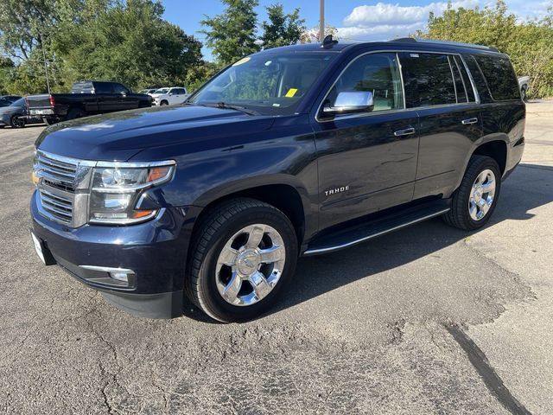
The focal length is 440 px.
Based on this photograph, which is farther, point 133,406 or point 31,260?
point 31,260

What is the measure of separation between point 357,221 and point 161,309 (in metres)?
1.81

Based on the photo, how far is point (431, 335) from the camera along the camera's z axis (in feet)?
9.68

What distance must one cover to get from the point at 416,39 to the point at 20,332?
14.0 ft

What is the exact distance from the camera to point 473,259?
420 cm

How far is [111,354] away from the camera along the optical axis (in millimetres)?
2734

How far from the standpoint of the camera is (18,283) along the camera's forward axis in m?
3.66

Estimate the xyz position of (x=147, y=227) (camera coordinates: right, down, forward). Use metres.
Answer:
(-0.74, 0.12, 2.51)

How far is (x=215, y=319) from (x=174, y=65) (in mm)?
39964

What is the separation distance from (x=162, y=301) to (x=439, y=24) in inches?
1415

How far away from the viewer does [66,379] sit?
8.22 ft

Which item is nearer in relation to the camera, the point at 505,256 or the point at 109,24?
the point at 505,256

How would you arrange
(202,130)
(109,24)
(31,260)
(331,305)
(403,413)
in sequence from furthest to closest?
(109,24) > (31,260) > (331,305) > (202,130) > (403,413)

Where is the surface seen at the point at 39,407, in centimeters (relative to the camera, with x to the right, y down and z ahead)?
(-125, 105, 229)

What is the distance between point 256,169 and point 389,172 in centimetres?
142

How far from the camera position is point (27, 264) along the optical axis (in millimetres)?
4004

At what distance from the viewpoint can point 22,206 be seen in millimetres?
5926

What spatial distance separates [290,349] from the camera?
9.20 ft

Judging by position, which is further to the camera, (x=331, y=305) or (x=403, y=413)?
(x=331, y=305)

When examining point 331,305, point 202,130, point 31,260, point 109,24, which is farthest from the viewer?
point 109,24

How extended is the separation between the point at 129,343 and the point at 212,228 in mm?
947

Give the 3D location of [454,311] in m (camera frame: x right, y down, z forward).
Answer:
(1.33, 0.78, 3.26)

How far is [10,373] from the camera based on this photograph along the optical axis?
8.39 ft
